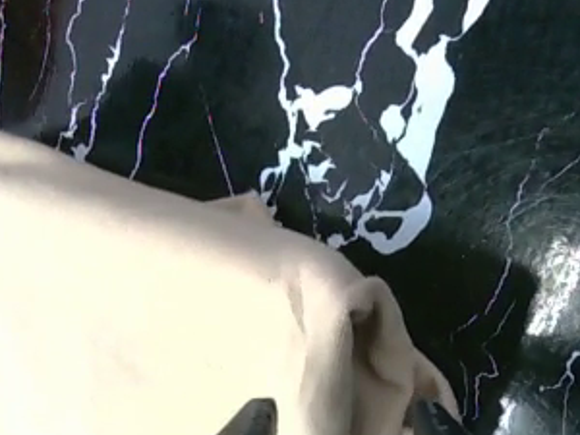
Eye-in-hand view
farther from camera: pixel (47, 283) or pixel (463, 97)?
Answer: pixel (47, 283)
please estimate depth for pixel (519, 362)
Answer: 0.161 metres
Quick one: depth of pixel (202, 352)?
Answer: 0.200 metres
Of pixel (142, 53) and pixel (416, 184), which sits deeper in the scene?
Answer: pixel (142, 53)
